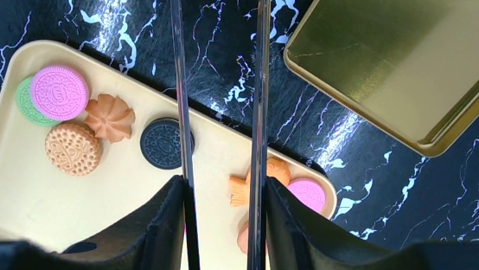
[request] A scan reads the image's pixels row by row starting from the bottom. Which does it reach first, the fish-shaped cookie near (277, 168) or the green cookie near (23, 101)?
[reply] The fish-shaped cookie.
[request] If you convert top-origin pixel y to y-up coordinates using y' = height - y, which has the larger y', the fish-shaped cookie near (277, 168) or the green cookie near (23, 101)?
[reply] The green cookie.
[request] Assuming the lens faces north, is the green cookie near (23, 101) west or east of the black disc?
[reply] West.
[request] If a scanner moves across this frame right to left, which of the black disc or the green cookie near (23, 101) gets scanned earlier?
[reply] The black disc.
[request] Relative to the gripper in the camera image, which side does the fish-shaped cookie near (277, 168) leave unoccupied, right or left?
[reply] Left.
